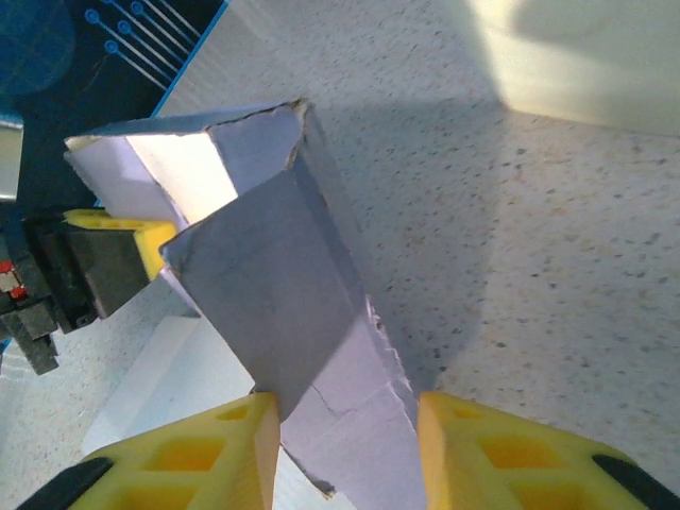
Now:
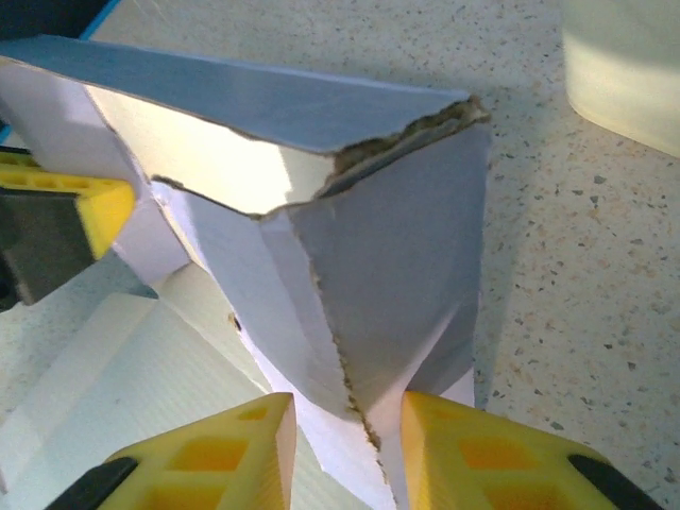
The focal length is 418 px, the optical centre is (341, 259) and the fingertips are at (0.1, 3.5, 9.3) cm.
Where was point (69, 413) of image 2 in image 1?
[138, 411]
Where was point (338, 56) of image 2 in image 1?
[326, 103]
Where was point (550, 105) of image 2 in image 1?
[482, 104]
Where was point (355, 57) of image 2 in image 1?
[339, 102]
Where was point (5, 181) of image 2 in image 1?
[87, 225]
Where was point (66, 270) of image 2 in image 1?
[129, 289]
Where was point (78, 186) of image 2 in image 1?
[135, 225]
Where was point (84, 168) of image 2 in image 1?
[139, 214]
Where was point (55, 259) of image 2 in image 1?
[121, 280]
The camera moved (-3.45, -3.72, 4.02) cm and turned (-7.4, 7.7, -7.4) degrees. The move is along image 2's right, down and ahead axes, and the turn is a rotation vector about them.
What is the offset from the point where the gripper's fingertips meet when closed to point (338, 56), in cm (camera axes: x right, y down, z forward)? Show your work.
Match in image 1: (326, 103)
Lens distortion: small
Without the rotation = (326, 103) rotated by (7.4, -7.7, 7.4) degrees = (292, 31)
Shift in x = 292 - 338 = -46 px
Pixels from centre = 292 - 341 = -49 px
Depth = (focal length * move right - pixels from centre * move ahead) / shift = (418 * (-3.45) - (-49) * 4.02) / (-46) = (-1442.1 - (-196.98)) / (-46) = -1245.12 / (-46) = 27.1 cm
Right of the camera = (x - centre x) * depth / focal length = (338 - 341) * 27.1 / 418 = -0.2 cm
Down from the camera = (y - centre y) * depth / focal length = (56 - 259) * 27.1 / 418 = -13.2 cm
Offset = (right, down, depth) - fingertips = (-0.2, -13.2, 27.1) - (0.1, 3.5, 9.3) = (-0.3, -16.7, 17.8) cm
Between the fingers? no
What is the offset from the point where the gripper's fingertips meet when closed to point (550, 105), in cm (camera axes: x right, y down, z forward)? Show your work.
Match in image 1: (482, 104)
Lens distortion: small
Without the rotation = (482, 104) rotated by (7.4, -7.7, 7.4) degrees = (450, 64)
Shift in x = 450 - 550 = -100 px
Pixels from centre = 450 - 341 = 109 px
Depth = (focal length * move right - pixels from centre * move ahead) / shift = (418 * (-3.45) - 109 * 4.02) / (-100) = (-1442.1 - 438.18) / (-100) = -1880.28 / (-100) = 18.8 cm
Right of the camera = (x - centre x) * depth / focal length = (550 - 341) * 18.8 / 418 = 9.4 cm
Down from the camera = (y - centre y) * depth / focal length = (105 - 259) * 18.8 / 418 = -6.9 cm
Offset = (right, down, depth) - fingertips = (9.4, -6.9, 18.8) - (0.1, 3.5, 9.3) = (9.3, -10.4, 9.5) cm
Between the fingers? no
